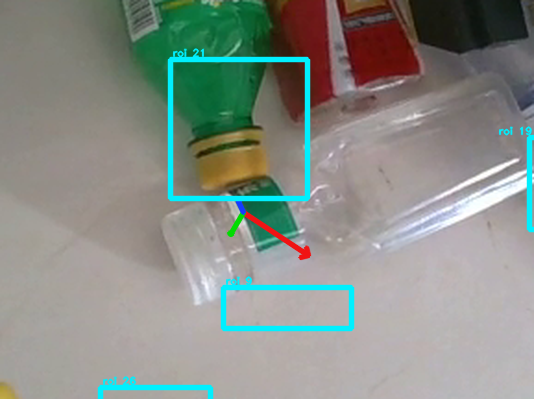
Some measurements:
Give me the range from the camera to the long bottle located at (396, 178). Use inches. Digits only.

12.0

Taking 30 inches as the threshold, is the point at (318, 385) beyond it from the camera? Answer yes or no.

no

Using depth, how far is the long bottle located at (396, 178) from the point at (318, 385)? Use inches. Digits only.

4.0

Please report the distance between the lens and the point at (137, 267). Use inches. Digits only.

12.6

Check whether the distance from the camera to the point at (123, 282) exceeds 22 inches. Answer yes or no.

no

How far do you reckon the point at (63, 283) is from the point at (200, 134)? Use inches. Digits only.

3.3

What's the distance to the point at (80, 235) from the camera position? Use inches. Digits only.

12.4

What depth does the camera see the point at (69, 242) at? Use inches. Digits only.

12.4

